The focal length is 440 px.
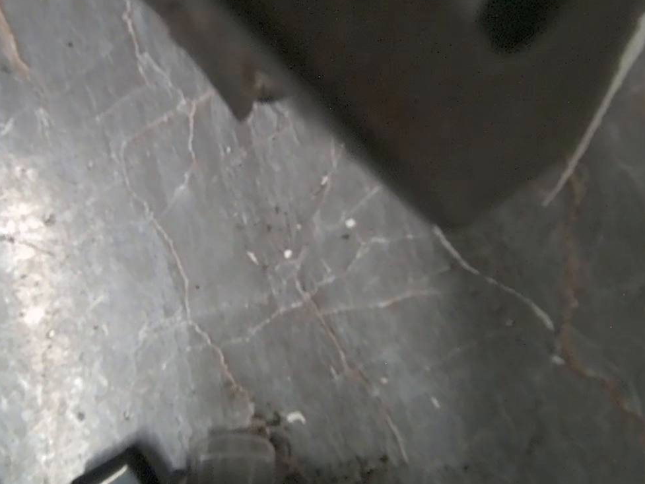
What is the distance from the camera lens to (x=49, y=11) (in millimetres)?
86

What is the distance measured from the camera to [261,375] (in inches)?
3.76

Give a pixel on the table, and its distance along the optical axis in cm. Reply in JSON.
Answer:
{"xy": [38, 226], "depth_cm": 8.7}

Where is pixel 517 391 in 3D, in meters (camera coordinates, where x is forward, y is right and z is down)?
(0.104, 0.040, 0.030)

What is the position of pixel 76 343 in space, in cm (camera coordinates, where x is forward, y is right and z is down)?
(8.9, -5.4, 2.1)

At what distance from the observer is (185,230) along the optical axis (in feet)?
0.302

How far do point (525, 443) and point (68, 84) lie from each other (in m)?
0.122

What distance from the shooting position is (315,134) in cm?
9.6

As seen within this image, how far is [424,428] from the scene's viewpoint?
0.102 m

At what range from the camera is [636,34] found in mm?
105

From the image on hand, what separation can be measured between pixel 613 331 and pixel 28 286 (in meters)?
0.125

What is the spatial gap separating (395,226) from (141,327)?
0.058 metres

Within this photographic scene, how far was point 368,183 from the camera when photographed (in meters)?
0.098

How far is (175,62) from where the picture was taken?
0.297 feet

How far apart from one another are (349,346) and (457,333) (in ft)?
0.075
